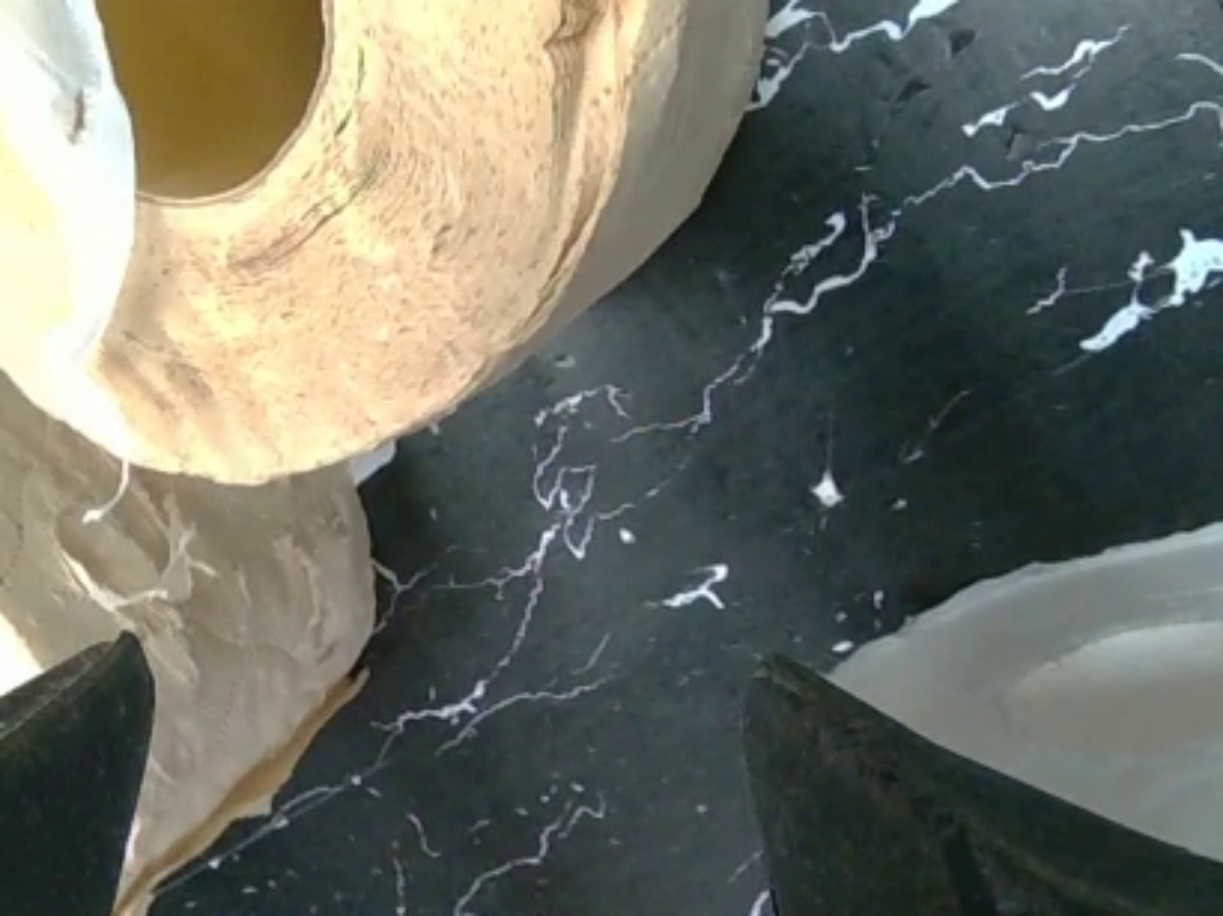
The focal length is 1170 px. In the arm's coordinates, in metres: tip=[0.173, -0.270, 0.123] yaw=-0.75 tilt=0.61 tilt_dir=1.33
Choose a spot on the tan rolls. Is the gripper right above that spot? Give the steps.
Tan rolls: pixel (302, 114)
Going straight down, the gripper lands at: (620, 462)
Error right in the picture ≈ -0.023 m
Error up in the picture ≈ 0.069 m
Picture right, in the arm's axes = (cos(yaw), sin(yaw)) = (cos(-0.75), sin(-0.75)) = (0.732, -0.682)
Picture up, in the arm's axes = (-sin(yaw), cos(yaw)) = (0.682, 0.732)
Move = error right · picture right + error up · picture up = -0.023 · (0.732, -0.682) + 0.069 · (0.682, 0.732) = (0.030, 0.066) m
Target = tip + move = (0.173, -0.270) + (0.030, 0.066) = (0.203, -0.204) m
Length of the move = √(0.030² + 0.066²) = 0.072 m
Lined up (within 0.02 m)? 0.072 ≥ 0.02, so no
